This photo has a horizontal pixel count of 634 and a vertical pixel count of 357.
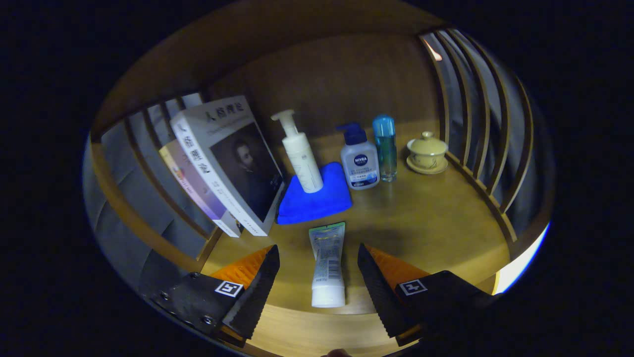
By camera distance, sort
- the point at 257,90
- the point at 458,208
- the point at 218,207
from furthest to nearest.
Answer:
the point at 257,90
the point at 218,207
the point at 458,208

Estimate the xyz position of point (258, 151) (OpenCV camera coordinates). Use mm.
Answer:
(-119, -73, 287)

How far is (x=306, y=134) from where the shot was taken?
1.104 ft

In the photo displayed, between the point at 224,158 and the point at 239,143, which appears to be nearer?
the point at 224,158

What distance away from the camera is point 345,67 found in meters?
0.23

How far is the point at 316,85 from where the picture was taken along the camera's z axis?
262mm

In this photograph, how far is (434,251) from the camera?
15.6cm

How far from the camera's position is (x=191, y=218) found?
23.5 centimetres

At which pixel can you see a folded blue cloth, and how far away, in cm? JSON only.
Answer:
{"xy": [317, 198], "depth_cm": 28.0}

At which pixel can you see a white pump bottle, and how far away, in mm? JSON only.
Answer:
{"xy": [300, 153], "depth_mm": 261}

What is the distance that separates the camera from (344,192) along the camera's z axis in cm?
27.5

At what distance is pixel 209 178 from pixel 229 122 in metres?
0.11

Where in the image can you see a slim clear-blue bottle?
[385, 148]

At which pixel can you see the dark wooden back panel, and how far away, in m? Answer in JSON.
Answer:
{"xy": [337, 79], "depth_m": 0.250}

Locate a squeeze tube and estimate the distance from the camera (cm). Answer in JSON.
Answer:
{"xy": [327, 264], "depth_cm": 16.7}

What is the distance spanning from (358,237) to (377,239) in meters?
0.03

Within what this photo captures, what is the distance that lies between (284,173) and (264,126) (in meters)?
0.14

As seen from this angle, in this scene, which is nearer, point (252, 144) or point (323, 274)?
point (323, 274)

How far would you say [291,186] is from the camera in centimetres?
33.5

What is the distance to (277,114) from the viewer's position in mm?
225

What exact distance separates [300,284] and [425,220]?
0.20 metres

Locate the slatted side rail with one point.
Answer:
(144, 164)

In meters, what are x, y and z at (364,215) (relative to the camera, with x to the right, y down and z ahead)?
(0.068, 0.055, 0.248)
